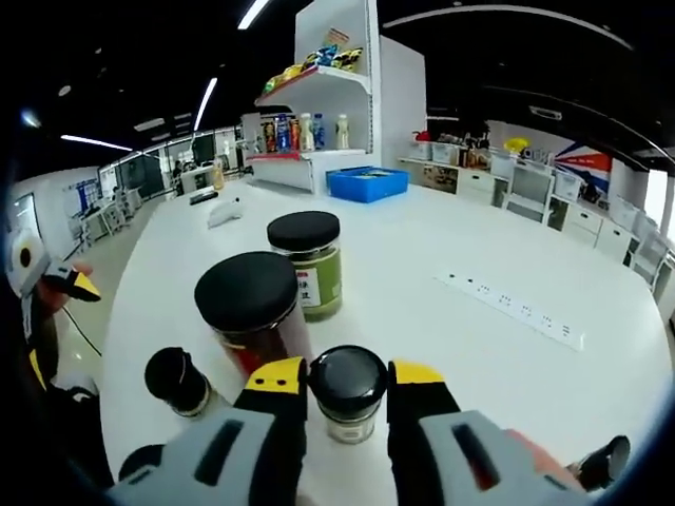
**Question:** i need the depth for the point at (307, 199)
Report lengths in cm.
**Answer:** about 80.3 centimeters

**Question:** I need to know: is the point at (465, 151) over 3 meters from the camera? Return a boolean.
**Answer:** false

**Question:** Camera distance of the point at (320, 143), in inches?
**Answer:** about 43.9 inches

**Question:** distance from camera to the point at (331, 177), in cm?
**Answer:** about 79.0 centimeters

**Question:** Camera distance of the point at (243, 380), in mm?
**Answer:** about 195 millimeters

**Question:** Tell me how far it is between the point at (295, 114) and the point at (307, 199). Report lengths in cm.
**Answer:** about 76.9 centimeters

